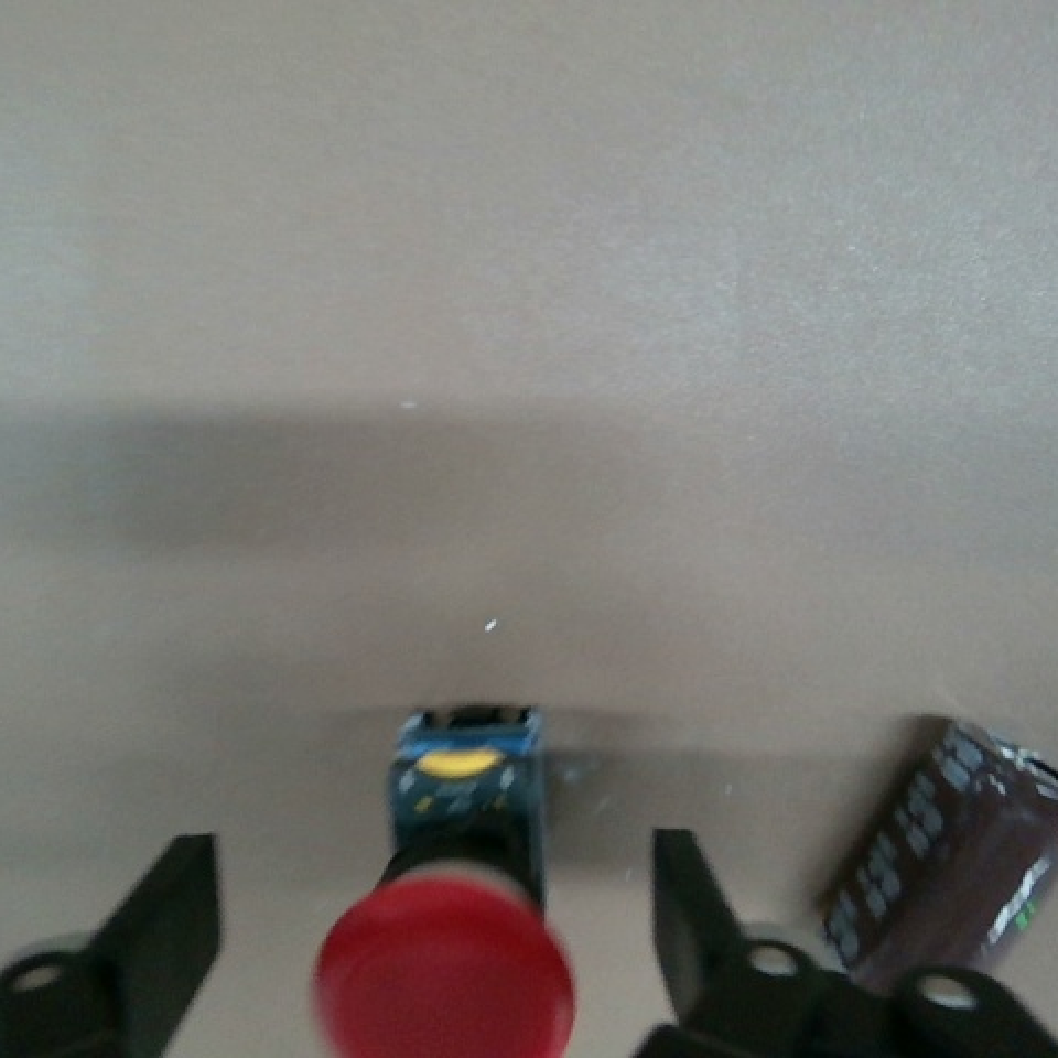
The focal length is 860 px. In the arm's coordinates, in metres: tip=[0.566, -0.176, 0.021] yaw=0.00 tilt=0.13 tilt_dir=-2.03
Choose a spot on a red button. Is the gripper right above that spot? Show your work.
Red button: pixel (437, 968)
Spot straight below the gripper: (438, 861)
Error right in the picture ≈ 0.006 m
Error up in the picture ≈ 0.013 m, after correcting for the viewing angle (in raw pixels, the point is below the landing spot)
Picture right, in the arm's axes = (cos(yaw), sin(yaw)) = (cos(0.00), sin(0.00)) = (1.000, 0.000)
Picture up, in the arm's axes = (-sin(yaw), cos(yaw)) = (0.000, 1.000)
Move = error right × picture right + error up × picture up = 0.006 × (1.000, 0.000) + 0.013 × (0.000, 1.000) = (0.006, 0.013) m
New position = tip + move = (0.566, -0.176) + (0.006, 0.013) = (0.572, -0.163) m
Length of the move = √(0.006² + 0.013²) = 0.014 m
Lined up (within 0.02 m)? 0.014 < 0.02, so yes
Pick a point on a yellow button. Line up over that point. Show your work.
Yellow button: pixel (444, 761)
Spot straight below the gripper: (438, 861)
Error right in the picture ≈ 0.002 m
Error up in the picture ≈ 0.022 m
Picture right, in the arm's axes = (cos(yaw), sin(yaw)) = (cos(0.00), sin(0.00)) = (1.000, 0.000)
Picture up, in the arm's axes = (-sin(yaw), cos(yaw)) = (0.000, 1.000)
Move = error right × picture right + error up × picture up = 0.002 × (1.000, 0.000) + 0.022 × (0.000, 1.000) = (0.002, 0.022) m
New position = tip + move = (0.566, -0.176) + (0.002, 0.022) = (0.568, -0.154) m
Length of the move = √(0.002² + 0.022²) = 0.022 m
Already lined up (within 0.02 m)? 0.022 ≥ 0.02, so no
